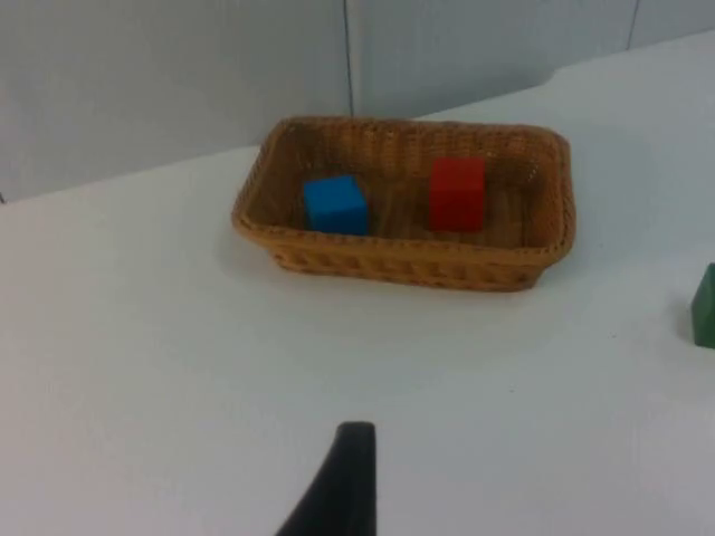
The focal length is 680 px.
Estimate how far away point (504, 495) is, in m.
0.469
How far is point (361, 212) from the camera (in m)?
0.609
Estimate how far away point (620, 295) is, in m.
0.602
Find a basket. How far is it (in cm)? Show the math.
Position in the image: (402, 269)
Edge pixels: (238, 195), (576, 211)
Size in pixels = sqrt((576 - 238)**2 + (211 - 195)**2) = 338 px
Physical size ~ 29.4 cm
Distance from the camera = focal length * physical size / size in pixels = 680 * 29.4 / 338 = 59.1 cm
